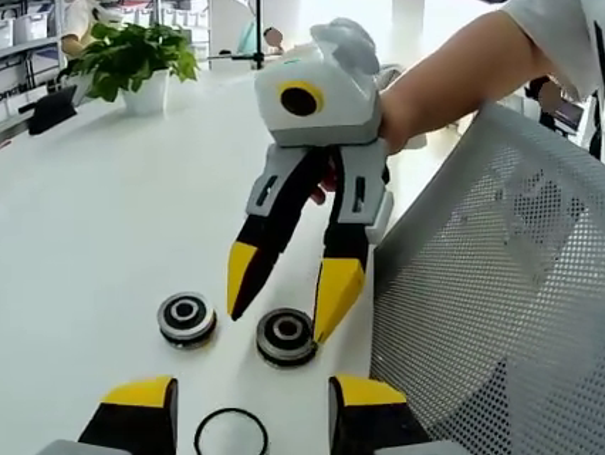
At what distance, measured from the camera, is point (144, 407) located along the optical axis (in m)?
0.072

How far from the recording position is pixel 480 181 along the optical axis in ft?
0.730

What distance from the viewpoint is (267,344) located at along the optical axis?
191 mm

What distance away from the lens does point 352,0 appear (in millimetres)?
3755

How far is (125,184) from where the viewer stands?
0.391 meters

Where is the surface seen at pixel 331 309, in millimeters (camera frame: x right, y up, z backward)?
(16, -44, -159)

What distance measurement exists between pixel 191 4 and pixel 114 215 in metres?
4.323

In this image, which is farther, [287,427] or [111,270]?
[111,270]

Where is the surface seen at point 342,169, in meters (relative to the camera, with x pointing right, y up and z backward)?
(0.027, 0.038, -0.197)

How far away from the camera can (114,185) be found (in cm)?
38.8

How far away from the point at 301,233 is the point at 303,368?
158 mm

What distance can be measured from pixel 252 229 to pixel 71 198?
0.348m

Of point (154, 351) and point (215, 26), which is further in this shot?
point (215, 26)

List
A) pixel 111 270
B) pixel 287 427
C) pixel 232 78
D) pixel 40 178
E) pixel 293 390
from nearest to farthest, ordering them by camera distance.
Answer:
pixel 287 427 < pixel 293 390 < pixel 111 270 < pixel 40 178 < pixel 232 78

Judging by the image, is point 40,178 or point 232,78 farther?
point 232,78

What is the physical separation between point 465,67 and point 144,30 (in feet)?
2.591

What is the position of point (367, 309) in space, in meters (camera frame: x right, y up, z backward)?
(0.055, -0.067, -0.242)

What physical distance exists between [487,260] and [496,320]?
0.046 meters

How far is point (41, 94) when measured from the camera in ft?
5.262

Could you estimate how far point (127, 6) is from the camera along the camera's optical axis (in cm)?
213.1

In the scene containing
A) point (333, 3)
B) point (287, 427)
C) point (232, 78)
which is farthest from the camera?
point (333, 3)

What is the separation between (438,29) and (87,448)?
17.930 feet

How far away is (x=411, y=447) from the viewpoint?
0.059 m
